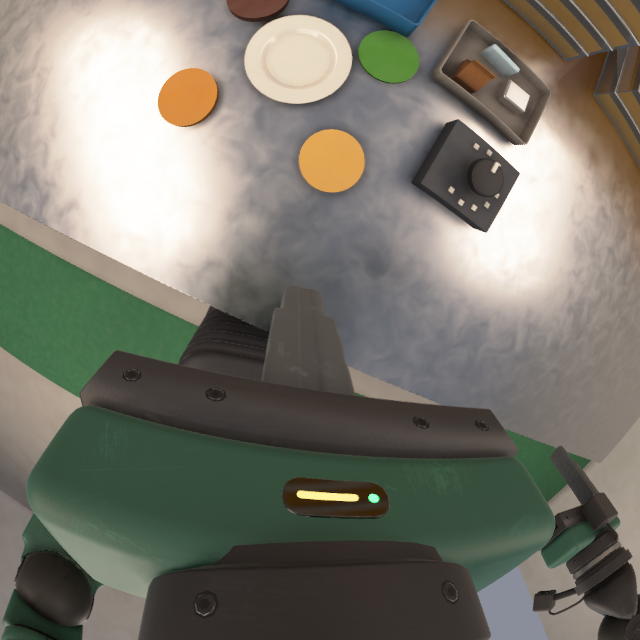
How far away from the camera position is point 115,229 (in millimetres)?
500

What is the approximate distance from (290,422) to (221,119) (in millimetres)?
544

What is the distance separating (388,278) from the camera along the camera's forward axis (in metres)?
0.582

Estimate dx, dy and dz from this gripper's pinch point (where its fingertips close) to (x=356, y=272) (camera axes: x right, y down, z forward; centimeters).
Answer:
(8.0, -8.0, 38.8)

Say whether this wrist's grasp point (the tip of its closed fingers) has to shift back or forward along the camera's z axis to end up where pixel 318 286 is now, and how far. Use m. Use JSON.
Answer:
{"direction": "forward", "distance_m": 0.395}

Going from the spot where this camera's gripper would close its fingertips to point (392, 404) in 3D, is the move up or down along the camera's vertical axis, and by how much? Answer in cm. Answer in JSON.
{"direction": "down", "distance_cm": 3.0}

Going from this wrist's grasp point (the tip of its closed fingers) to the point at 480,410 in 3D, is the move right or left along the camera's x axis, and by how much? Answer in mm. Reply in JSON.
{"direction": "right", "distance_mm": 61}

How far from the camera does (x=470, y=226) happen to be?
545mm

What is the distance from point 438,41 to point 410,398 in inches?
68.26

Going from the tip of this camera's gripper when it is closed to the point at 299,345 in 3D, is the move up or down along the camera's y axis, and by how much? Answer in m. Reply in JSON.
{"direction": "down", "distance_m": 0.018}

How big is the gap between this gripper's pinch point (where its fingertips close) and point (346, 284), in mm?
406

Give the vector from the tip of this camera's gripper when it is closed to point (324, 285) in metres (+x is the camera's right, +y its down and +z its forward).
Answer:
(0.020, -0.056, 0.395)

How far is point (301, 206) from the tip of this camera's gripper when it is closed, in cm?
38.0

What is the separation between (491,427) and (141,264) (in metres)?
0.621

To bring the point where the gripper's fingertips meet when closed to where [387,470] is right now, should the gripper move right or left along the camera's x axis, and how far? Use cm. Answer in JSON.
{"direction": "right", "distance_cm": 2.5}

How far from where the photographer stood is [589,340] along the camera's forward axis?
69.7 cm

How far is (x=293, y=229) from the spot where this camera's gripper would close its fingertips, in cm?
38.0

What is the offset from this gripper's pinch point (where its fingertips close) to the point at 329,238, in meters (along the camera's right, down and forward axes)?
(0.029, -0.136, 0.358)

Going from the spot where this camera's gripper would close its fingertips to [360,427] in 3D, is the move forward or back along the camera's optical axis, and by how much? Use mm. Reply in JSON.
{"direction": "back", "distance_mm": 117}

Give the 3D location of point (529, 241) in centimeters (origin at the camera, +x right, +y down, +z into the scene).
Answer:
(45.6, -17.1, 56.2)
